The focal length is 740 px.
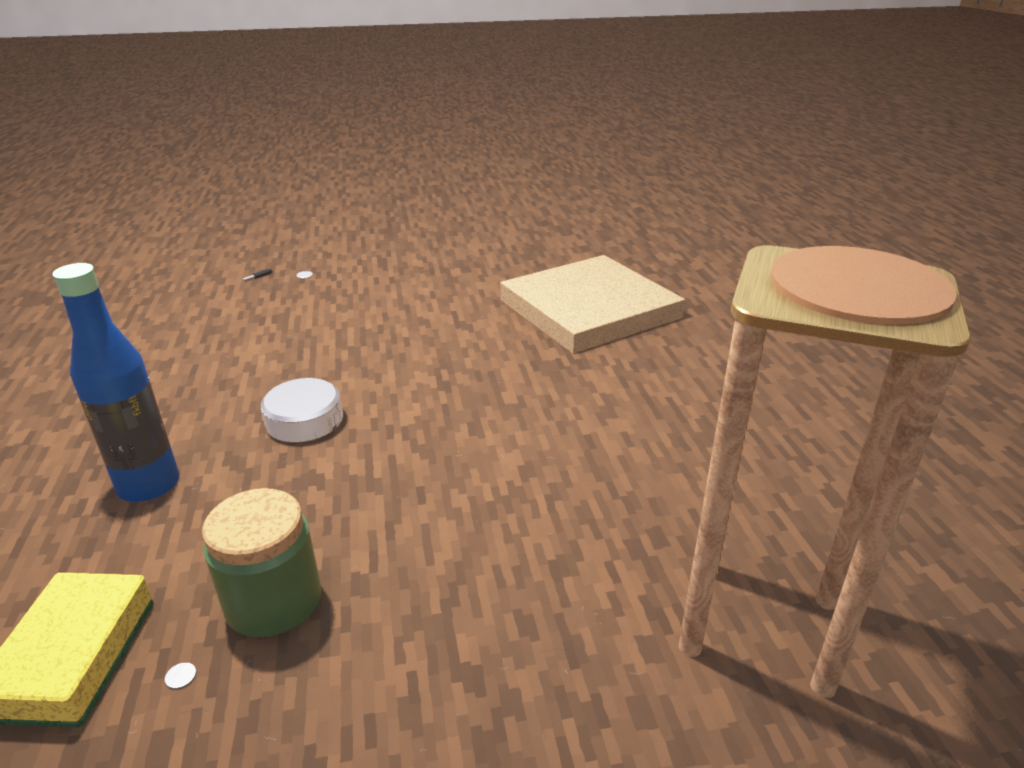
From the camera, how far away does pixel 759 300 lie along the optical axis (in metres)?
0.420

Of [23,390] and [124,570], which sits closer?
[124,570]

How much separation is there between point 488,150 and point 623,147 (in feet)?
1.073

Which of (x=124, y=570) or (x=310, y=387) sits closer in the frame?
(x=124, y=570)

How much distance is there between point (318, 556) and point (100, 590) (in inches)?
6.70

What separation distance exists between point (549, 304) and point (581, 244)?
29.9 cm

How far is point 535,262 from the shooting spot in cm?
120.5

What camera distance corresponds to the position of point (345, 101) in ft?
7.391

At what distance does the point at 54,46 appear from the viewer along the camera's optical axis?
325.9 centimetres

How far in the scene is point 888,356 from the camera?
943 mm

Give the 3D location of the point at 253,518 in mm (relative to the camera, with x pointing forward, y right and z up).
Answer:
(562, -197, -102)

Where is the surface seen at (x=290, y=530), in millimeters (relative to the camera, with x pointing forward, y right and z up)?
(552, -166, -110)

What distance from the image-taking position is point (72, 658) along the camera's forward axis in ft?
1.739

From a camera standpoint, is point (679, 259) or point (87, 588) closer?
point (87, 588)

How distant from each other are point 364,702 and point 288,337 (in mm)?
582

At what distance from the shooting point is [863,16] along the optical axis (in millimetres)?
3923

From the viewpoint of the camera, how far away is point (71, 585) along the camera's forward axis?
23.14 inches
